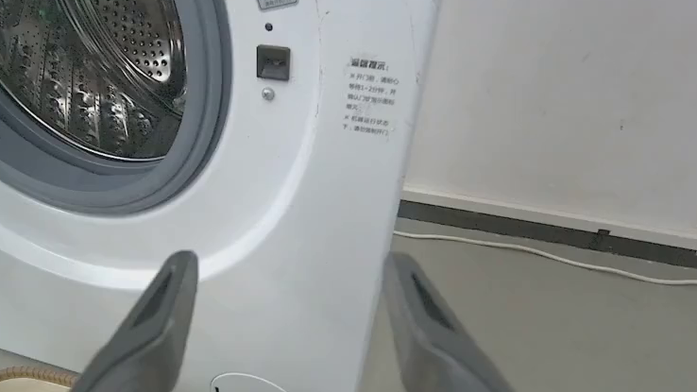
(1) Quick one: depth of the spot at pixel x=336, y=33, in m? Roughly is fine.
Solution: 0.28 meters
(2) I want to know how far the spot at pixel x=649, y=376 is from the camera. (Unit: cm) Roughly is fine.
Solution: 73 centimeters
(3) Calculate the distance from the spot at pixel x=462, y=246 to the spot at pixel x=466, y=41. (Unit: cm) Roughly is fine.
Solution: 37 centimeters
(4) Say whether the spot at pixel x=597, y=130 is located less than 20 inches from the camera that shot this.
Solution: no
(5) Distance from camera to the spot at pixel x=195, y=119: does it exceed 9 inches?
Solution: yes
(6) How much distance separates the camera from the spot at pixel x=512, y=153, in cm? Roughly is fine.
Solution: 89 centimeters
